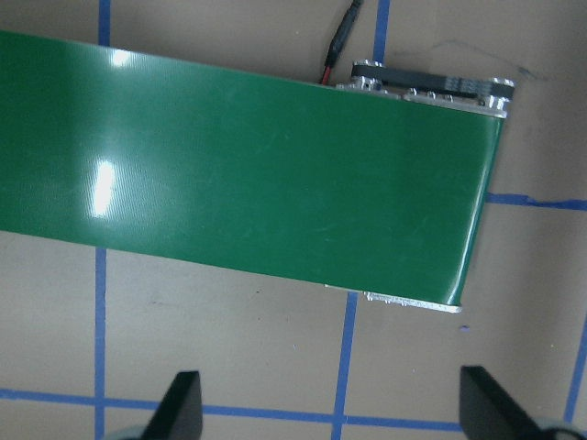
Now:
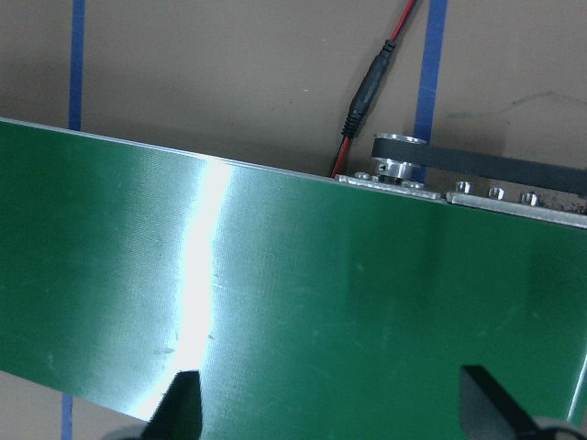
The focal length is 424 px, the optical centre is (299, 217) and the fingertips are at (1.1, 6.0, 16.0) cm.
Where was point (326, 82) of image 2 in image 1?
[311, 26]
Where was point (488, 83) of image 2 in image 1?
[420, 31]
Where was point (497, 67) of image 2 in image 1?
[425, 20]
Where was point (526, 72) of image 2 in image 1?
[443, 25]
